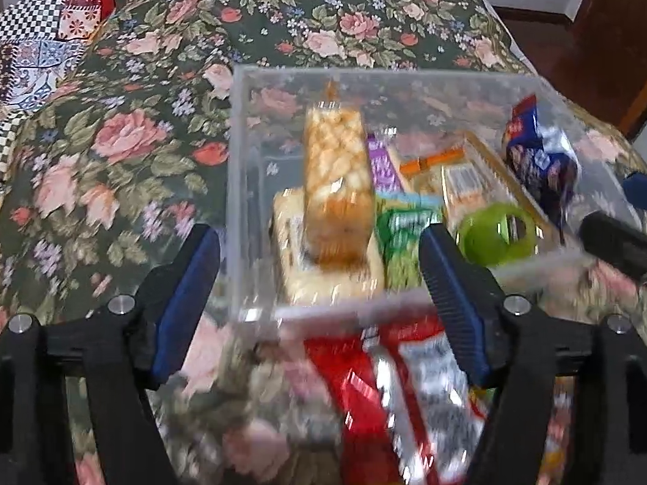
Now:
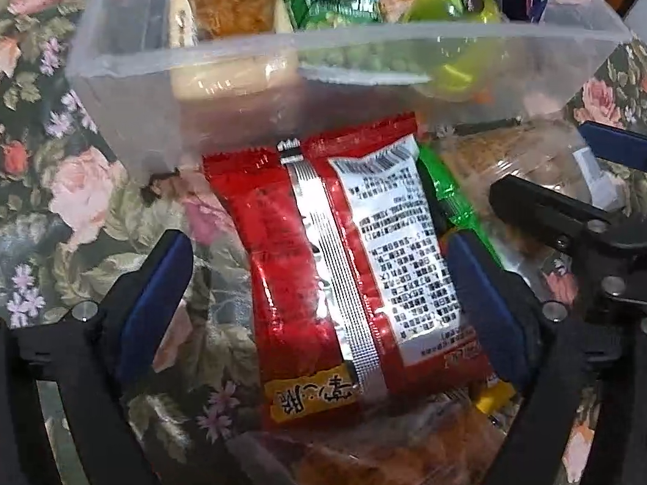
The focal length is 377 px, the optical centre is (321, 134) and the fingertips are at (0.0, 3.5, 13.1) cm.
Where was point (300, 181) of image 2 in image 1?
[379, 363]
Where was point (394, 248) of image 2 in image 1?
[440, 413]
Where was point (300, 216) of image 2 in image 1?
[379, 391]
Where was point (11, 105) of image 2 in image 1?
[115, 261]
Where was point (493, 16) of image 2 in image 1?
[531, 239]
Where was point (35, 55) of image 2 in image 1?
[134, 215]
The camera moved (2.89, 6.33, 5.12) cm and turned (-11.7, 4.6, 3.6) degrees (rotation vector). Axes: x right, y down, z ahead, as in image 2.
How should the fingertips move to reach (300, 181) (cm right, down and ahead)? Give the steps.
Same point in image 1: (379, 363)
Lens distortion: too large to triangulate
Depth ~ 12.9 cm
Right of the camera = (x - centre x) * depth / focal length = (300 - 321) * 12.9 / 377 = -0.7 cm
Down from the camera = (y - centre y) * depth / focal length = (181 - 134) * 12.9 / 377 = 1.6 cm
From the fingertips = (right, down, depth) - fingertips = (-0.7, 1.6, 12.9) - (0.0, 3.5, 13.1) = (-0.7, -1.9, -0.2) cm
If I closed now, would that point be between the fingertips? no
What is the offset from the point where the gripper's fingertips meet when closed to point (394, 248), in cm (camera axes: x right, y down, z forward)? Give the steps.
Same point in image 1: (440, 413)
Lens distortion: too large to triangulate
Depth ~ 11.1 cm
Right of the camera ~ 2.3 cm
Down from the camera ~ 3.5 cm
From the fingertips = (right, down, depth) - fingertips = (2.3, 3.5, 11.1) - (0.0, 3.5, 13.1) = (2.3, 0.0, -2.0) cm
If I closed now, would that point be between the fingertips? maybe
